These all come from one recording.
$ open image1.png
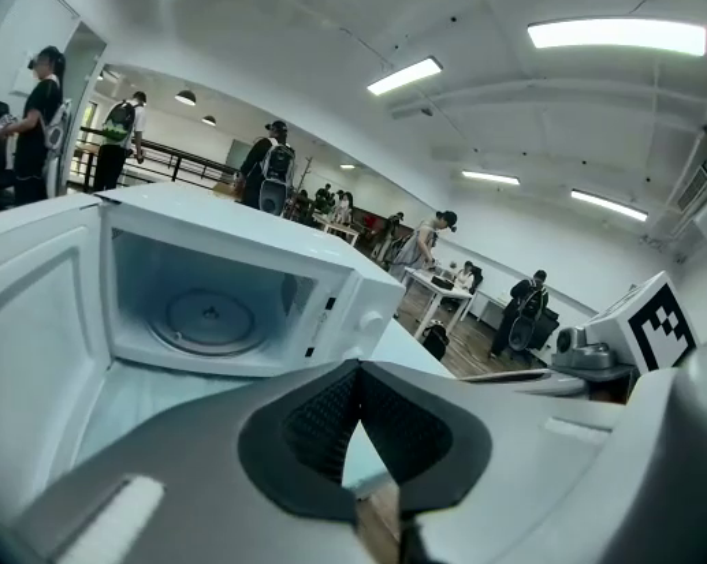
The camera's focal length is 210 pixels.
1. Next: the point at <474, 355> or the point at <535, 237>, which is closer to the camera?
Should be the point at <474, 355>.
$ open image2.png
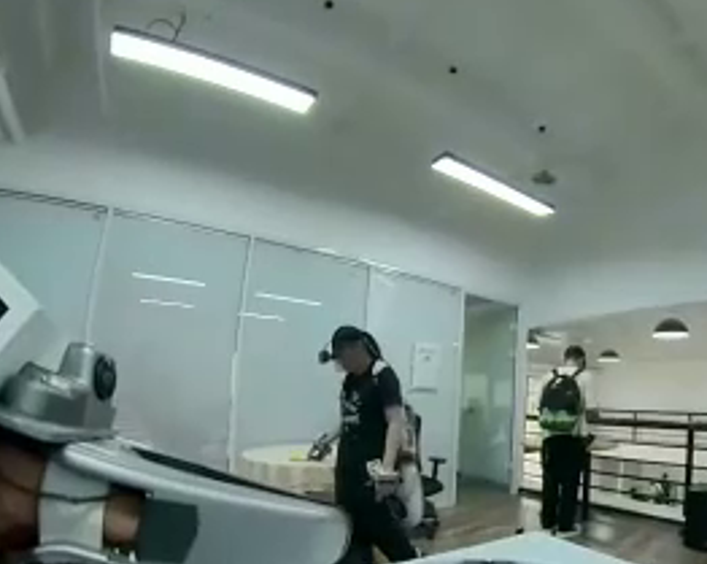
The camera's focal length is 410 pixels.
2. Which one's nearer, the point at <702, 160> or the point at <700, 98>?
That would be the point at <700, 98>.
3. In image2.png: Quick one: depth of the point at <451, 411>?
3.81 meters.
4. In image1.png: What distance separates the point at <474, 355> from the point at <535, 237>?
My estimate is 3.09 meters.
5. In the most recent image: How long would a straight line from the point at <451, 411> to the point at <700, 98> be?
It's about 3.61 meters.
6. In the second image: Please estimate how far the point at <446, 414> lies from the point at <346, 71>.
Somewhere around 3.16 meters.
